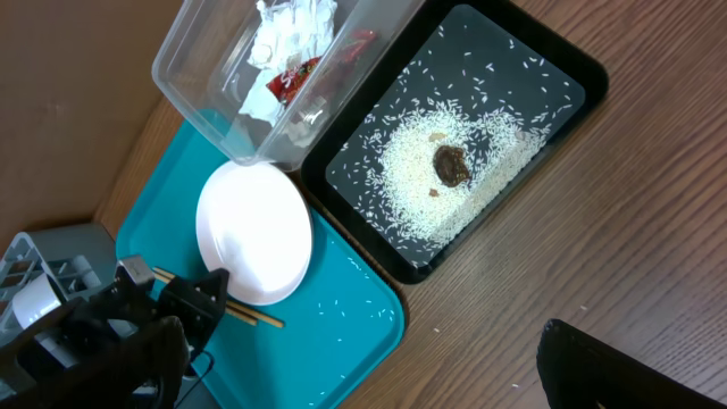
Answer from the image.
**Question:** What lateral offset do the fingertips have to make up to be aligned with the teal tray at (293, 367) (cm)? Roughly is fine.
**Answer:** left by 9 cm

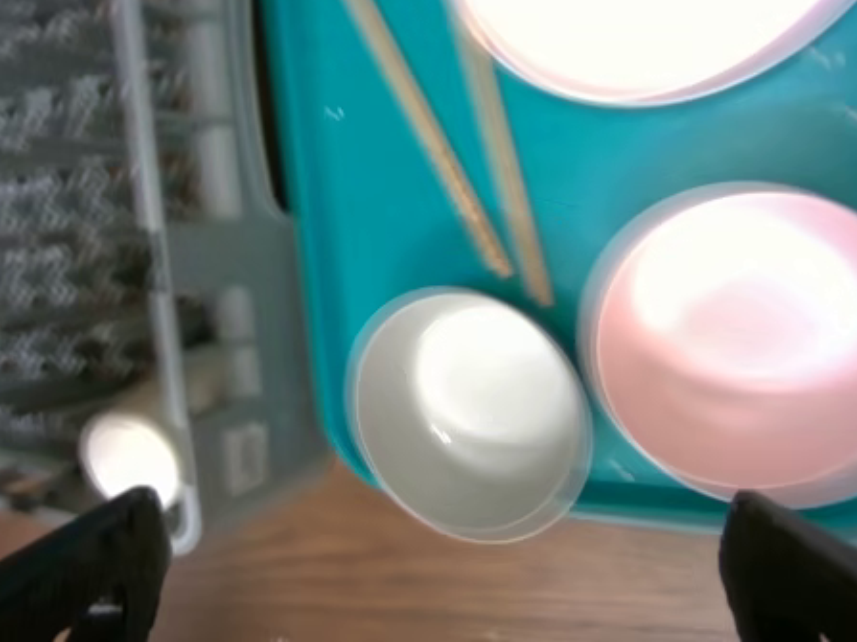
**Question:** What lateral offset do the fingertips have to make up to be aligned with the teal tray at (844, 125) (cm)? Roughly is fine.
**Answer:** right by 16 cm

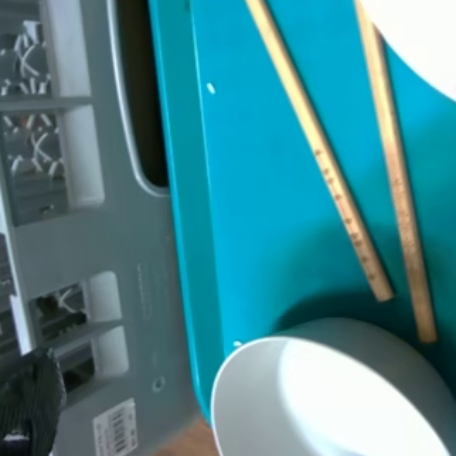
**Question:** What lateral offset do the fingertips have to make up to be aligned with the bowl at (330, 394) (cm)? Roughly is fine.
**Answer:** right by 3 cm

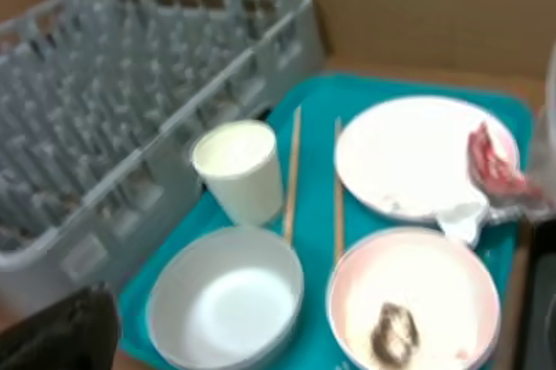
**Question:** What lateral offset do the fingertips have to make up to be aligned with the bowl at (228, 289) (cm)? Roughly is fine.
**Answer:** left by 9 cm

